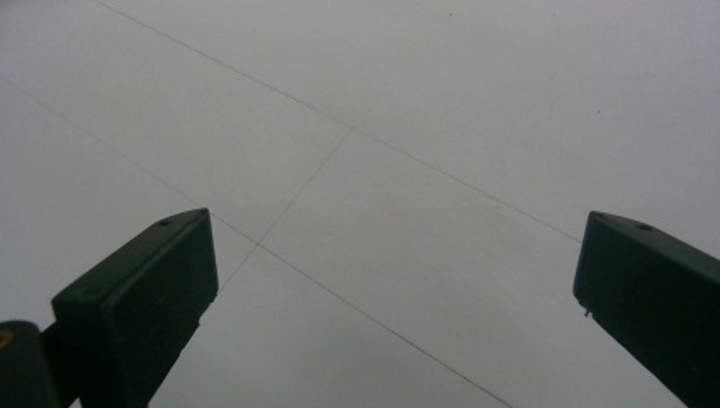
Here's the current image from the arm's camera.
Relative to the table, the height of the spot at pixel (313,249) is 0 millimeters.
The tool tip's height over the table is 84 millimeters.
